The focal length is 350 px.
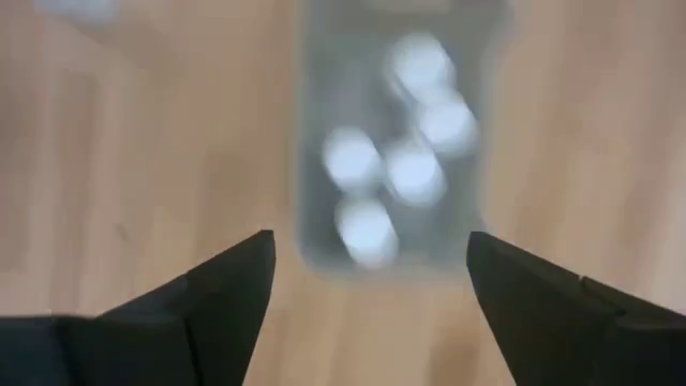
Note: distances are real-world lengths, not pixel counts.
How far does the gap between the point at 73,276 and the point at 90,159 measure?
0.360ft

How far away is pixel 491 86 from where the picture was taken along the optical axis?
0.994ft

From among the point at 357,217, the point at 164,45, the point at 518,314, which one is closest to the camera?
the point at 518,314

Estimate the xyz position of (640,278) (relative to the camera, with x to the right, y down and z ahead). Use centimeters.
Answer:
(28.1, 8.1, 32.4)

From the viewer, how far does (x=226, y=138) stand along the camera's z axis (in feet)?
1.000

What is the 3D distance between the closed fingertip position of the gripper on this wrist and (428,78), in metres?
0.162

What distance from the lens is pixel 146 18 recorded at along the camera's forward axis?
0.964 ft

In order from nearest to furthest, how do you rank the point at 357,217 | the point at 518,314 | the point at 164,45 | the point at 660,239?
the point at 518,314
the point at 357,217
the point at 164,45
the point at 660,239

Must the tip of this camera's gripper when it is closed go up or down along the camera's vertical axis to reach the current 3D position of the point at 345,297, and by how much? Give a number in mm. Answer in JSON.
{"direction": "down", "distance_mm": 79}

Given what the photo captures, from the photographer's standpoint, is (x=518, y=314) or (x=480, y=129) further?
(x=480, y=129)

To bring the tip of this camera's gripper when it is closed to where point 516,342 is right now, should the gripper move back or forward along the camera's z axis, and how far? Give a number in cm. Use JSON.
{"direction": "back", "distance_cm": 2.4}

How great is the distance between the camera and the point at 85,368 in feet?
0.123

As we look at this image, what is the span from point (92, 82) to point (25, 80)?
0.058 m

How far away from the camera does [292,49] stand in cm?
29.8

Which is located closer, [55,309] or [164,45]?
[164,45]

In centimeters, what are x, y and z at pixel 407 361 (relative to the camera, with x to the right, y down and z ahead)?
(6.3, 16.2, 33.0)

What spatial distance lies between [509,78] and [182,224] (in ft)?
1.043

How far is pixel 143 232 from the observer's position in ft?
1.027

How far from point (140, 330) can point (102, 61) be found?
33.5 cm

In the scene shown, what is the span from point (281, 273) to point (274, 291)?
0.018 meters

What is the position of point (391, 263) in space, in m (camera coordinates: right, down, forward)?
(0.046, 0.065, 0.319)

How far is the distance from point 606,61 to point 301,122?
0.895 ft

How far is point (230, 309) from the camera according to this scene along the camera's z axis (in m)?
0.074

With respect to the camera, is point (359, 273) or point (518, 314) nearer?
point (518, 314)

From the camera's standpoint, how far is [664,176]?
0.314 m

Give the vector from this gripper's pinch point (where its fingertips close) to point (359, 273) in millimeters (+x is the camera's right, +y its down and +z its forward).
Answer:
(6, 57, 210)

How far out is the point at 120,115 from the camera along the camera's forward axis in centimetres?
30.2
